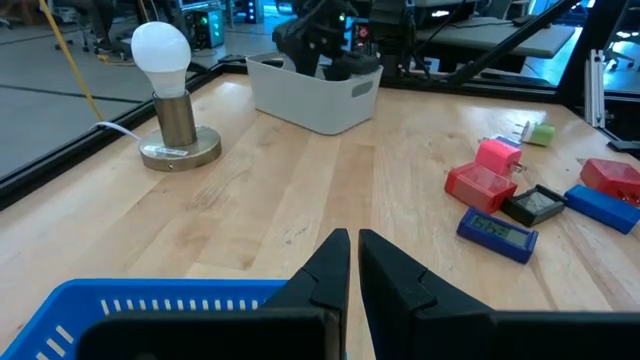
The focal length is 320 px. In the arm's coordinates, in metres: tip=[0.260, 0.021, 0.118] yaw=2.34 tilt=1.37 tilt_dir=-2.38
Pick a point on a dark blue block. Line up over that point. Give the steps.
Dark blue block: pixel (592, 203)
Going straight down, the gripper lands: below the image
Gap right in the image ≈ 0.283 m
Gap up in the image ≈ 0.199 m
Image right, in the arm's axes = (cos(yaw), sin(yaw)) = (cos(2.34), sin(2.34)) = (-0.696, 0.718)
Image up, in the arm's axes = (-sin(yaw), cos(yaw)) = (-0.718, -0.696)
Move = gap right · image right + gap up · image up = 0.283 · (-0.696, 0.718) + 0.199 · (-0.718, -0.696) = (-0.340, 0.065) m
Goal = tip + move = (0.260, 0.021) + (-0.340, 0.065) = (-0.080, 0.086) m
Distance to move = √((-0.340)² + 0.065²) = 0.346 m
Lined up before the move (within 0.02 m)? 0.346 ≥ 0.02, so no
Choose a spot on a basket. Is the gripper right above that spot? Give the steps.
Basket: pixel (325, 105)
Going straight down, the gripper lands: below the image
Gap right in the image ≈ -0.005 m
Gap up in the image ≈ 0.366 m
Image right, in the arm's axes = (cos(yaw), sin(yaw)) = (cos(2.34), sin(2.34)) = (-0.696, 0.718)
Image up, in the arm's axes = (-sin(yaw), cos(yaw)) = (-0.718, -0.696)
Move = gap right · image right + gap up · image up = -0.005 · (-0.696, 0.718) + 0.366 · (-0.718, -0.696) = (-0.259, -0.258) m
Goal = tip + move = (0.260, 0.021) + (-0.259, -0.258) = (0.001, -0.237) m
Distance to move = √((-0.259)² + (-0.258)²) = 0.366 m
Lined up (within 0.02 m)? 0.366 ≥ 0.02, so no
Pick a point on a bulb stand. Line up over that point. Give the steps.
Bulb stand: pixel (181, 146)
Going straight down, the gripper lands: below the image
Gap right in the image ≈ -0.182 m
Gap up in the image ≈ 0.281 m
Image right, in the arm's axes = (cos(yaw), sin(yaw)) = (cos(2.34), sin(2.34)) = (-0.696, 0.718)
Image up, in the arm's axes = (-sin(yaw), cos(yaw)) = (-0.718, -0.696)
Move = gap right · image right + gap up · image up = -0.182 · (-0.696, 0.718) + 0.281 · (-0.718, -0.696) = (-0.075, -0.326) m
Goal = tip + move = (0.260, 0.021) + (-0.075, -0.326) = (0.185, -0.305) m
Distance to move = √((-0.075)² + (-0.326)²) = 0.335 m
Lined up before the move (within 0.02 m)? 0.335 ≥ 0.02, so no
